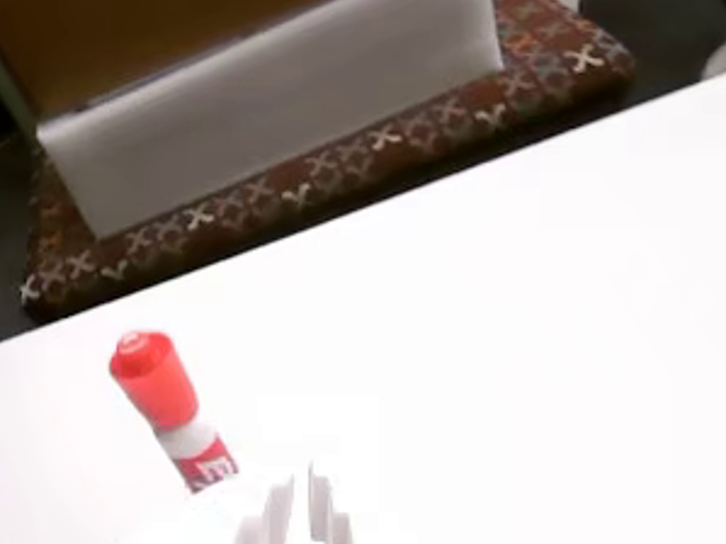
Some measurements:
Prompt: How far is the surface at (707, 18) from where the picture was taken?
(1) 158.3in (2) 342.7in (3) 73.2in (4) 741.8in
Response: (3)

Prompt: What's the distance from my viewpoint to the surface at (545, 40)?
(1) 31.0in (2) 17.2in (3) 9.6in
Response: (1)

Prompt: Between the surface at (1, 219) and the surface at (569, 125), which is further from where the shot was taken?
(1) the surface at (569, 125) (2) the surface at (1, 219)
Response: (2)

Prompt: Calculate the distance from the surface at (545, 40) to the surface at (707, 18).
(1) 71.8in (2) 48.4in
Response: (2)

Prompt: Camera distance of the surface at (168, 40)?
(1) 14.2in (2) 27.0in
Response: (2)

Prompt: Say the depth of the surface at (214, 246).
(1) 15.2in (2) 29.1in
Response: (2)

Prompt: Please determine how far apart the surface at (168, 40) and the surface at (464, 540) are.
(1) 21.0in (2) 5.2in (3) 10.4in
Response: (1)

